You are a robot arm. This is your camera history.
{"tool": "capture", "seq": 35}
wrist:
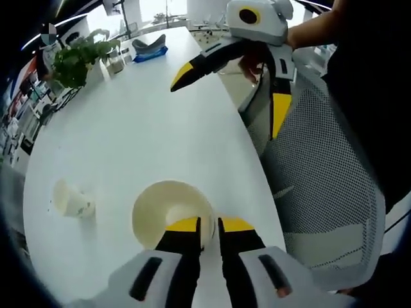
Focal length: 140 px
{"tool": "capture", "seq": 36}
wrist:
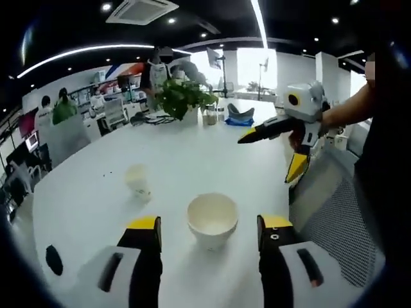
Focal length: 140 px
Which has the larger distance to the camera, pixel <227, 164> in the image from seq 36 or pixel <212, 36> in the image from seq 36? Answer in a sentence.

That would be pixel <212, 36> in the image from seq 36.

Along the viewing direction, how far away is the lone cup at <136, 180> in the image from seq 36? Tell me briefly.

About 27.2 centimetres from the camera.

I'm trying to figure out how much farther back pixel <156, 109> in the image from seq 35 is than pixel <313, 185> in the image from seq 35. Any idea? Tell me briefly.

About 11.0 centimetres.

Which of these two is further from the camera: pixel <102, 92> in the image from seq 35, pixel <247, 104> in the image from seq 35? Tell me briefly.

pixel <102, 92> in the image from seq 35

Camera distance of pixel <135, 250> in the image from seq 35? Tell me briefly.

Roughly 16.1 centimetres.

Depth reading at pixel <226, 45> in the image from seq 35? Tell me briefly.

Roughly 14.9 centimetres from the viewpoint.

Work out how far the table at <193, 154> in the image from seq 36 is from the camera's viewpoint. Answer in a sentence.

It's about 52.6 centimetres away.

